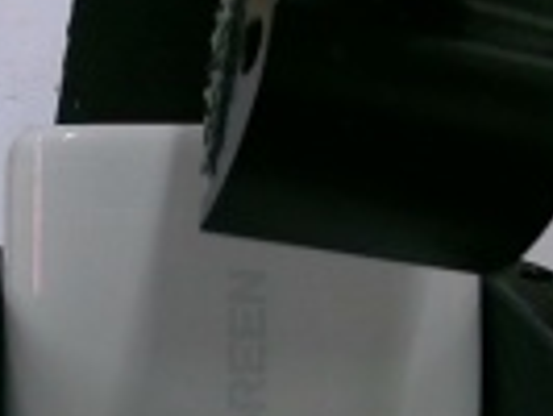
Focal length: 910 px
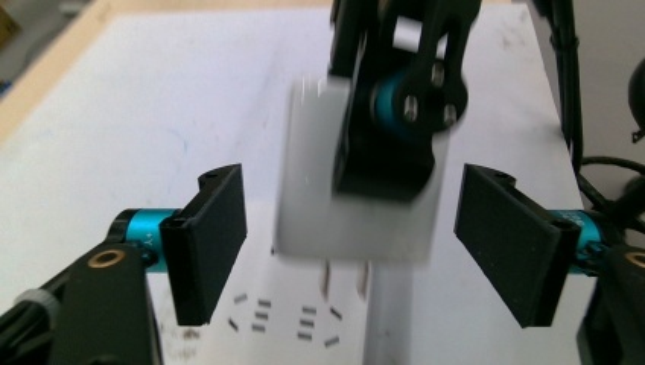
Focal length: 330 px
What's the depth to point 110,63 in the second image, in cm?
37.7cm.

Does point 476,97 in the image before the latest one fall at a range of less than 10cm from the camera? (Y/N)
Y.

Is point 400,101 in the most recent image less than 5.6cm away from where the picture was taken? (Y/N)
N.

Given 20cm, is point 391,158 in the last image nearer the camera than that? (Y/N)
Y.

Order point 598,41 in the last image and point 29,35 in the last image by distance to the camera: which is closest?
Point 598,41 in the last image.

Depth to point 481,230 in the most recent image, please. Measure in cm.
10.8cm.

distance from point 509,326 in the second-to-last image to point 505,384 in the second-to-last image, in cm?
0.5cm.

